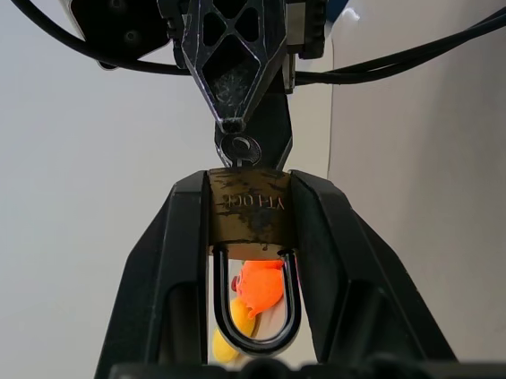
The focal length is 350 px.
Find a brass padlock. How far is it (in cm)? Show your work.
Location: (252, 218)
Edge pixels: (252, 168), (253, 258)
Apparent size = sqrt((253 - 252)^2 + (258 - 168)^2) = 90 px
Physical size: about 2.5 cm
Distance from the camera = focal length * physical size / apparent size = 350 * 2.5 / 90 = 9.7 cm
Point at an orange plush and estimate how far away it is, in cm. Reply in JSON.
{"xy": [260, 280], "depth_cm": 44.5}
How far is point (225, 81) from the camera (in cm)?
9.1
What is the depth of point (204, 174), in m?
0.098
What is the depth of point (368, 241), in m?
0.068
